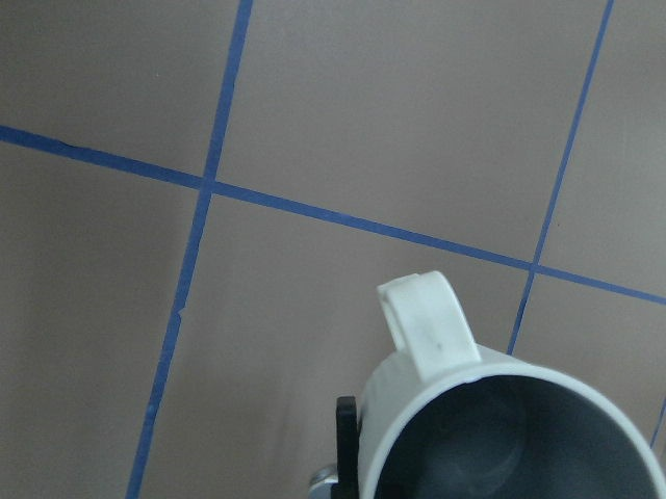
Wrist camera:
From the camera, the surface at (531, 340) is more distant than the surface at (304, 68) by 7.9 inches.
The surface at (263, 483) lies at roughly 17.8 inches from the camera.
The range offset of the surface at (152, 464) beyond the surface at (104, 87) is 2.6 inches.
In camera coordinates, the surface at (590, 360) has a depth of 26.1 inches.
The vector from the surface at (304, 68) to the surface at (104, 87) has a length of 6.0 inches.
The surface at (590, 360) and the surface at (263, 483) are 18.6 inches apart.
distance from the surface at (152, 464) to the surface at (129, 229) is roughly 7.7 inches
